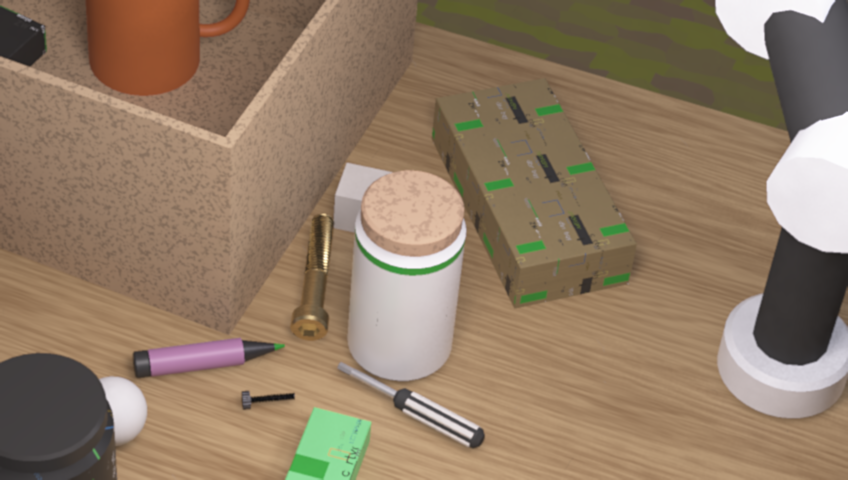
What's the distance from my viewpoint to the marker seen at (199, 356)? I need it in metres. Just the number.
1.36
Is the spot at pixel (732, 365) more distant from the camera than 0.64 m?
Yes.
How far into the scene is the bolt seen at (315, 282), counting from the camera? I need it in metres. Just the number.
1.40
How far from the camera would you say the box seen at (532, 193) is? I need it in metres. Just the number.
1.44
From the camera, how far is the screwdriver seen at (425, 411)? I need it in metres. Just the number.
1.34
